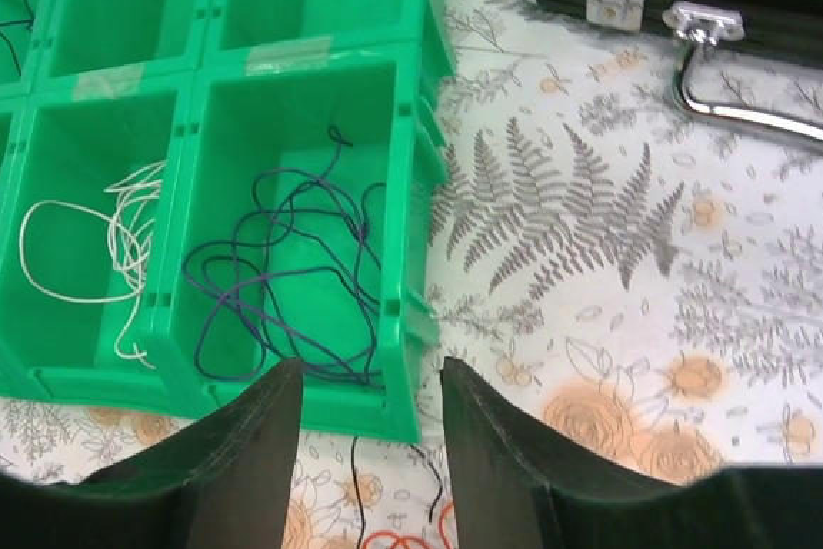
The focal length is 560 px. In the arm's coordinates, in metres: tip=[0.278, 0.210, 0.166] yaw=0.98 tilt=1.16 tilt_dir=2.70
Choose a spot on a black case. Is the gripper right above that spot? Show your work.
Black case: at (786, 17)
Where the gripper would land: (471, 410)
Gap right in the image ≈ 0.156 m
Gap up in the image ≈ 0.166 m
Image right, in the arm's axes = (cos(yaw), sin(yaw)) = (cos(0.98), sin(0.98)) = (0.557, 0.830)
Image up, in the arm's axes = (-sin(yaw), cos(yaw)) = (-0.830, 0.557)
Move = gap right × image right + gap up × image up = 0.156 × (0.557, 0.830) + 0.166 × (-0.830, 0.557) = (-0.051, 0.222) m
New position = tip + move = (0.278, 0.210) + (-0.051, 0.222) = (0.227, 0.432) m
Length of the move = √((-0.051)² + 0.222²) = 0.228 m
Lined up (within 0.02 m)? 0.228 ≥ 0.02, so no
